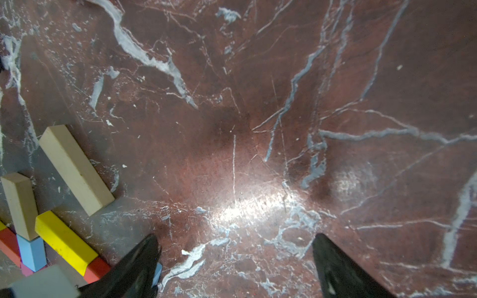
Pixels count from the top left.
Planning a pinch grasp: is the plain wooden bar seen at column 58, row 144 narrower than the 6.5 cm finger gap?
Yes.

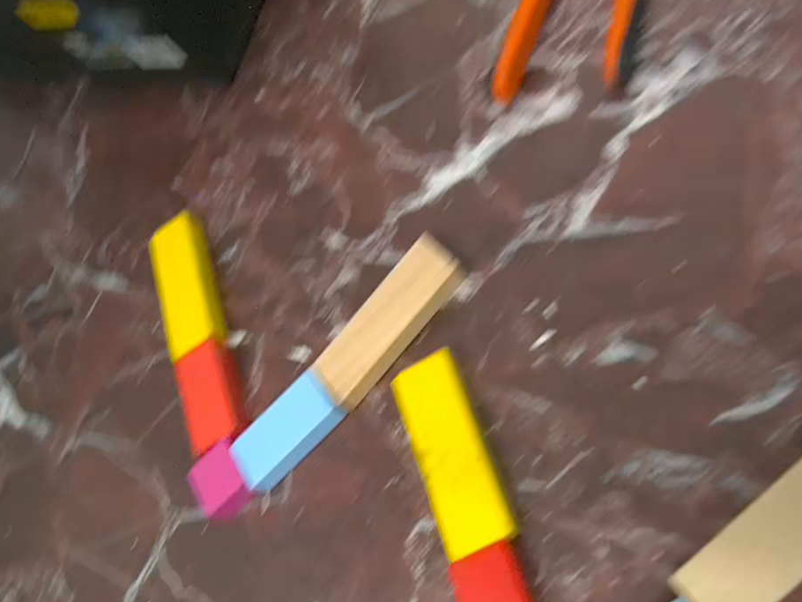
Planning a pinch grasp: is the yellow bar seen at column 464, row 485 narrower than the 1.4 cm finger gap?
No.

